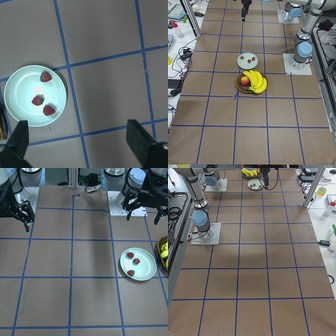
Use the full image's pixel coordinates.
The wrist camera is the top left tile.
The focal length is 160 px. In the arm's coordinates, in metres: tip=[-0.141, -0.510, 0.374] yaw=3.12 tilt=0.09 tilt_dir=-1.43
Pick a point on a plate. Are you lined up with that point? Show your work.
Plate: pixel (20, 95)
Spot straight below the gripper: (73, 81)
Gap right in the image ~ -0.171 m
Gap up in the image ~ -0.041 m
Image right, in the arm's axes = (cos(yaw), sin(yaw)) = (cos(3.12), sin(3.12)) = (-1.000, 0.022)
Image up, in the arm's axes = (-sin(yaw), cos(yaw)) = (-0.022, -1.000)
Move = gap right * image right + gap up * image up = -0.171 * (-1.000, 0.022) + (-0.041) * (-0.022, -1.000) = (0.172, 0.037) m
Target = tip + move = (-0.141, -0.510) + (0.172, 0.037) = (0.031, -0.473) m
Length of the move = sqrt(0.172**2 + 0.037**2) = 0.176 m
Lined up (within 0.02 m)? 0.176 >= 0.02, so no
